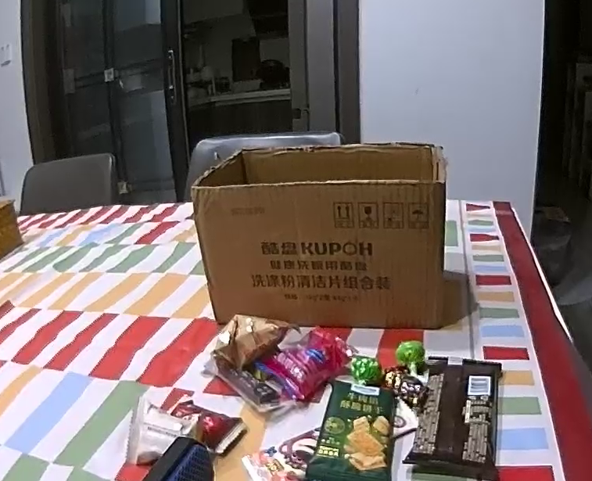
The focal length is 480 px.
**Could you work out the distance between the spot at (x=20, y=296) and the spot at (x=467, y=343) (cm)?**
62.1 cm

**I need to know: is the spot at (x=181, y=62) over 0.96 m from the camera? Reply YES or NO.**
YES

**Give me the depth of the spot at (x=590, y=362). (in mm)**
708 mm

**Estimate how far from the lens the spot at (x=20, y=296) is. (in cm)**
64.1 cm

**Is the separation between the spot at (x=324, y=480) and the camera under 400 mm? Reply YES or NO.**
YES

